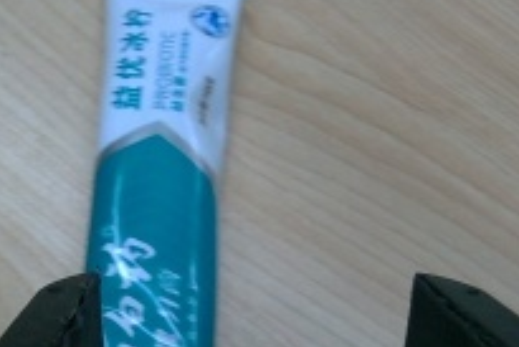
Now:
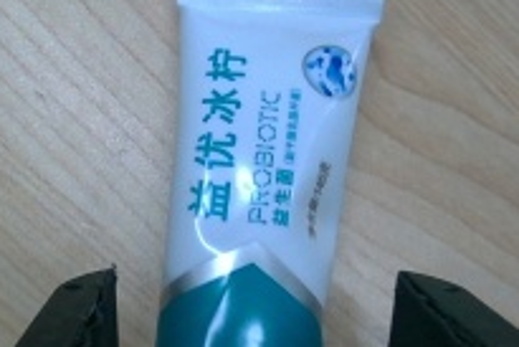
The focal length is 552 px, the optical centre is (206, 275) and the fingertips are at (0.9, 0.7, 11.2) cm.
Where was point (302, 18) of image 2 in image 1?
out of view
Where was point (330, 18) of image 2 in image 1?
out of view
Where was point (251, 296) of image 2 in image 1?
[158, 156]
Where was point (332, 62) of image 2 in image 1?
[212, 15]
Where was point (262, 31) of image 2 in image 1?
out of view
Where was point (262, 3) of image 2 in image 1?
out of view
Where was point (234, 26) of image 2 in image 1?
out of view
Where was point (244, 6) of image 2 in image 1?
out of view
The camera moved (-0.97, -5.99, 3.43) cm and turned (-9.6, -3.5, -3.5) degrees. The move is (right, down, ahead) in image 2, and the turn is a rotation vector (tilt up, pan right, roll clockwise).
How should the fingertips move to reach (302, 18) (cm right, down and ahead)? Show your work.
Match in image 1: out of view, so can't triangulate
Depth ≈ 12.0 cm
Right of the camera = (x - centre x) · depth / focal length = (302 - 206) · 12.0 / 552 = 2.1 cm
Down from the camera = (y - centre y) · depth / focal length = (18 - 275) · 12.0 / 552 = -5.6 cm
From the fingertips = (right, down, depth) - fingertips = (2.1, -5.6, 12.0) - (0.9, 0.7, 11.2) = (1.2, -6.3, 0.8) cm
Would closing now pinch that exact spot? no
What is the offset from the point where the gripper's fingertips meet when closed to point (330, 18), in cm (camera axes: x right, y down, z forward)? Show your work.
Match in image 1: out of view, so can't triangulate
Depth ≈ 12.0 cm
Right of the camera = (x - centre x) · depth / focal length = (330 - 206) · 12.0 / 552 = 2.7 cm
Down from the camera = (y - centre y) · depth / focal length = (18 - 275) · 12.0 / 552 = -5.6 cm
From the fingertips = (right, down, depth) - fingertips = (2.7, -5.6, 12.0) - (0.9, 0.7, 11.2) = (1.8, -6.3, 0.8) cm
Would closing now pinch that exact spot? no
